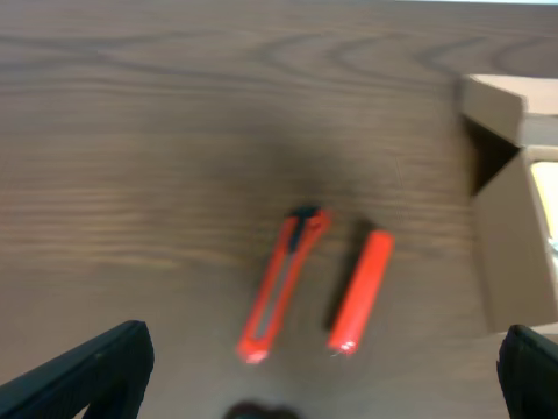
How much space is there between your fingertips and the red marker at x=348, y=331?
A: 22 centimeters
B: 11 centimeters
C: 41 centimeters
A
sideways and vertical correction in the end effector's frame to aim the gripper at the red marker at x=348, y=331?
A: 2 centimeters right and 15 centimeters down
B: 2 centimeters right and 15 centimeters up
A
